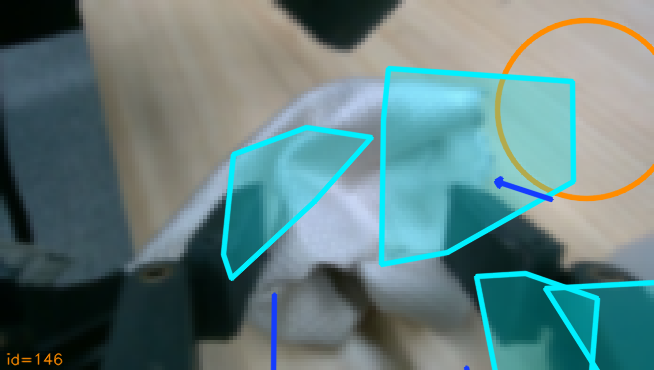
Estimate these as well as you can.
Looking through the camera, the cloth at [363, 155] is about 10.5cm away.
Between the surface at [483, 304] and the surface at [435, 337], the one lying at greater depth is the surface at [435, 337].
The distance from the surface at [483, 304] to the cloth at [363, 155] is 5.3cm.
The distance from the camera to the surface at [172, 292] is 6.0cm.
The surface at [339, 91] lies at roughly 12.6cm from the camera.
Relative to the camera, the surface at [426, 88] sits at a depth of 11.7cm.
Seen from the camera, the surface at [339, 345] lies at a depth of 12.0cm.
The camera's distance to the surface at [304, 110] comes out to 12.8cm.
